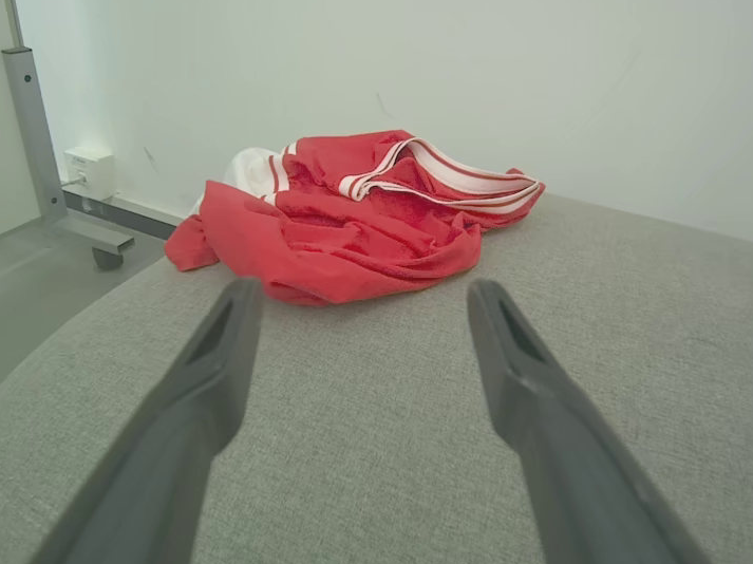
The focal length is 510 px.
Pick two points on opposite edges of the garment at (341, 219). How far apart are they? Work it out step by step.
True size ≈ 28.2 cm
Opposite edges: (176, 233), (535, 203)
Size in the image = √((535 − 176)² + (233 − 203)²) = 360 px
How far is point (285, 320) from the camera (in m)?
0.319
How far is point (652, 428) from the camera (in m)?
0.256
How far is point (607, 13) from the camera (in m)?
0.602
